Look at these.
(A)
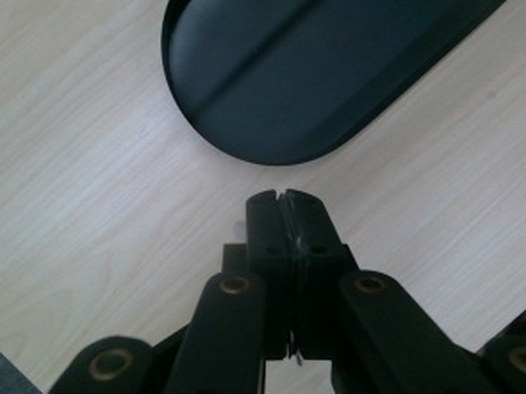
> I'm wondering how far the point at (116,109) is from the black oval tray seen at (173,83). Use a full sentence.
Measured point to point, the black oval tray seen at (173,83) and the point at (116,109) are 46 mm apart.
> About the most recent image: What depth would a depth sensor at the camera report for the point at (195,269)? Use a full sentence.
The point at (195,269) has a depth from the camera of 288 mm.
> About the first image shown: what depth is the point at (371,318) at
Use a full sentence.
The point at (371,318) lies at roughly 64 mm from the camera.
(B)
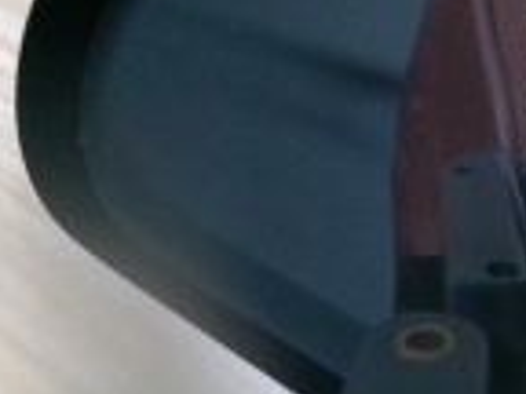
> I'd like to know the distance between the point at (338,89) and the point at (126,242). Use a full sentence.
The Euclidean distance from the point at (338,89) to the point at (126,242) measures 100 mm.
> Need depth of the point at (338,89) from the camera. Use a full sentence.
The camera sees the point at (338,89) at a depth of 263 mm.
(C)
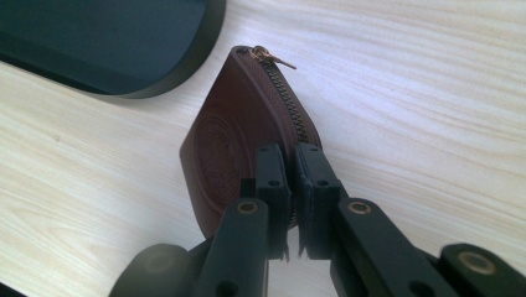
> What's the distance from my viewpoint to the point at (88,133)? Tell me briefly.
The point at (88,133) sits 223 mm from the camera.
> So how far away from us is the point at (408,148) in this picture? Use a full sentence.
The camera sees the point at (408,148) at a depth of 183 mm.
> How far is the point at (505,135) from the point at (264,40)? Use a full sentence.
Measured point to point, the point at (505,135) and the point at (264,40) are 172 mm apart.
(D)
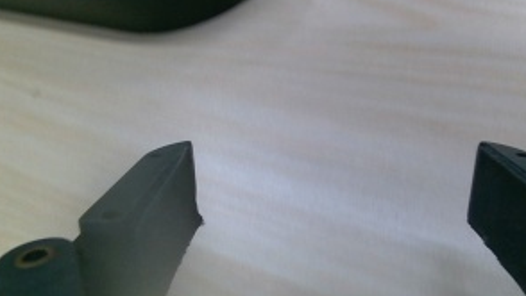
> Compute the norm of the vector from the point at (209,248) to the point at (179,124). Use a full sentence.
The point at (209,248) and the point at (179,124) are 65 mm apart.
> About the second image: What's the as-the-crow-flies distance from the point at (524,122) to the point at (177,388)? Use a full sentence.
The distance of the point at (524,122) from the point at (177,388) is about 191 mm.
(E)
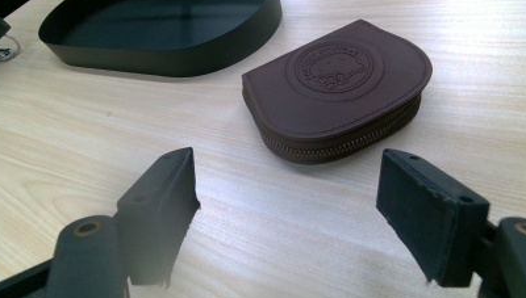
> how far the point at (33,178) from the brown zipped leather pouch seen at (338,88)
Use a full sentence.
Between the point at (33,178) and the brown zipped leather pouch seen at (338,88), the distance is 238 mm.
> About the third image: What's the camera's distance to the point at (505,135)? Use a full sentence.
The point at (505,135) appears at a camera distance of 173 mm.
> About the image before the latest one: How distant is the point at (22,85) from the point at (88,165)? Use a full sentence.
The 3D distance between the point at (88,165) and the point at (22,85) comes to 84 mm.
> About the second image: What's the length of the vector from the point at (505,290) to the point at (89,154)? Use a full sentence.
The 3D distance between the point at (505,290) and the point at (89,154) comes to 267 mm.
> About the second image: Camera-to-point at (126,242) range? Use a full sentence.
The distance between the lens and the point at (126,242) is 307 mm.
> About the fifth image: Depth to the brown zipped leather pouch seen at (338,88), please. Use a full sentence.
The range from the camera to the brown zipped leather pouch seen at (338,88) is 166 mm.
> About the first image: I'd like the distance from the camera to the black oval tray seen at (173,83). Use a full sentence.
From the look of it, the black oval tray seen at (173,83) is 272 mm from the camera.
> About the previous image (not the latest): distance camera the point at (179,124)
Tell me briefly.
The point at (179,124) is at a depth of 192 mm.
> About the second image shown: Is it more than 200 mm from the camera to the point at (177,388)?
Yes
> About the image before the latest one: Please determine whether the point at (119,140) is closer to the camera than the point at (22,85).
Yes
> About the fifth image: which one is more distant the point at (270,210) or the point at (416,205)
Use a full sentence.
Given the point at (270,210) and the point at (416,205), the farther one from the lens is the point at (270,210).
